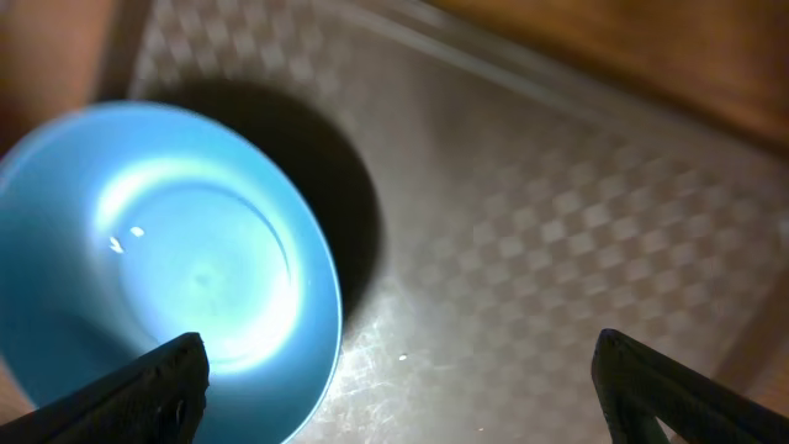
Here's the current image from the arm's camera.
Give the along-axis distance from the fingertip plane to the small light-blue bowl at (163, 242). -> 0.148 m from the fingertips.
Lateral offset, tool tip to the small light-blue bowl? -> Best guess: 0.143 m left.
